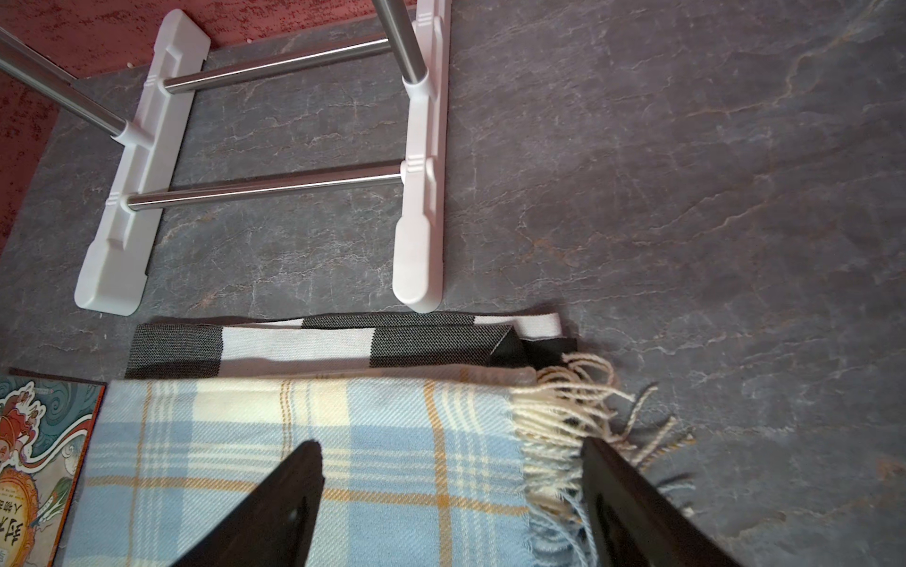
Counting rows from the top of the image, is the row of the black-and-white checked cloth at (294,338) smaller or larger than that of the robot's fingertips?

smaller

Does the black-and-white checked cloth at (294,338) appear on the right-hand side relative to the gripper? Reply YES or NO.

NO

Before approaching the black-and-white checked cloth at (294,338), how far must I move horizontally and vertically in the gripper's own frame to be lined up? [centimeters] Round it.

left by 15 and down by 10

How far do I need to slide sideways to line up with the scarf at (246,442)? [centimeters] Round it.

left by 17

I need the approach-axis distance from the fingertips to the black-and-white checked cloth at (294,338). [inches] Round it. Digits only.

7

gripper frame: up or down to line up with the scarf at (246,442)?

down

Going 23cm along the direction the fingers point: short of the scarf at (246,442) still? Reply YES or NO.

NO

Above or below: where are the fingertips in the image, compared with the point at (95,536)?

above

